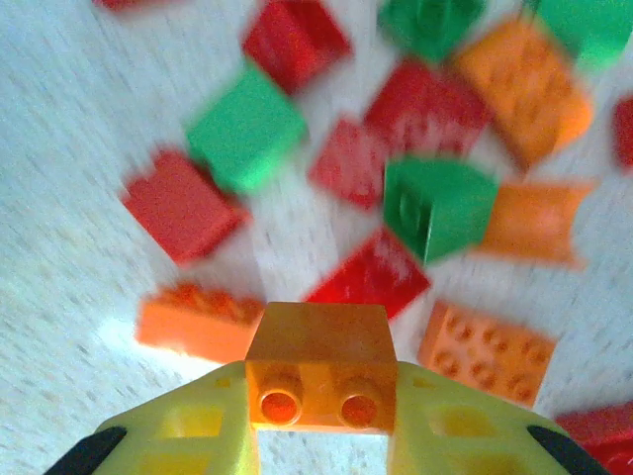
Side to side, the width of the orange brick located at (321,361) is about 3.0 cm.
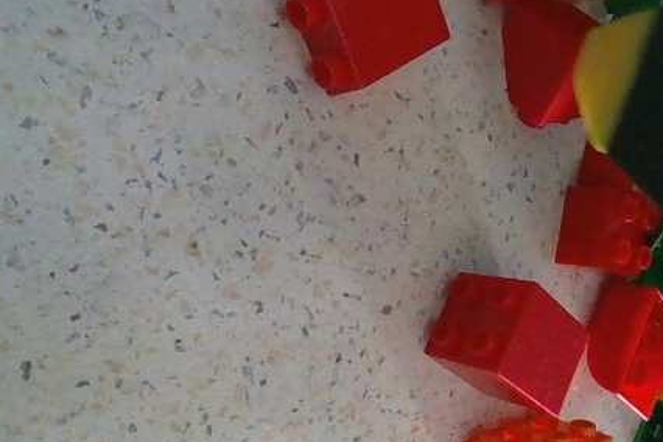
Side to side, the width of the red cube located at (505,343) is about 3.3 cm.
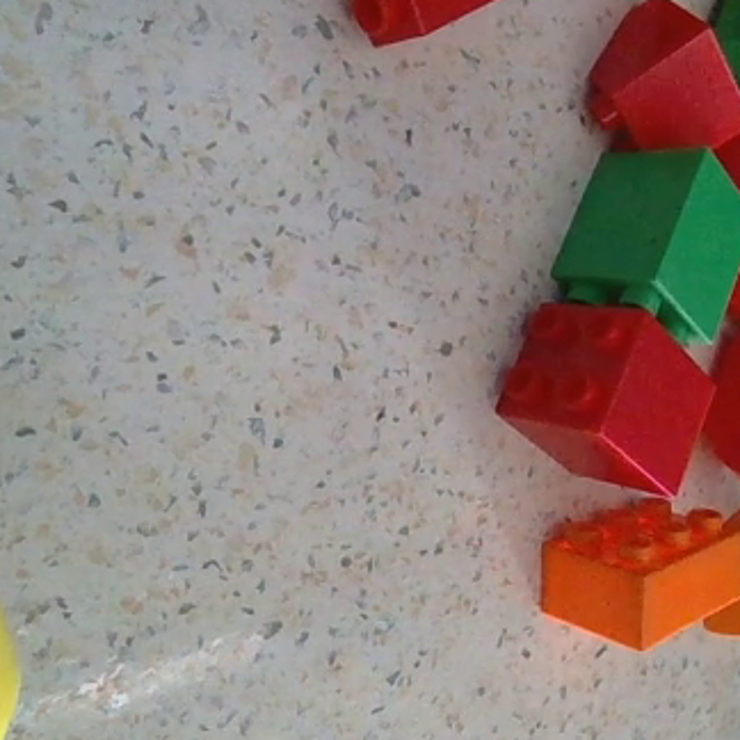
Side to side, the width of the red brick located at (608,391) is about 4.9 cm.
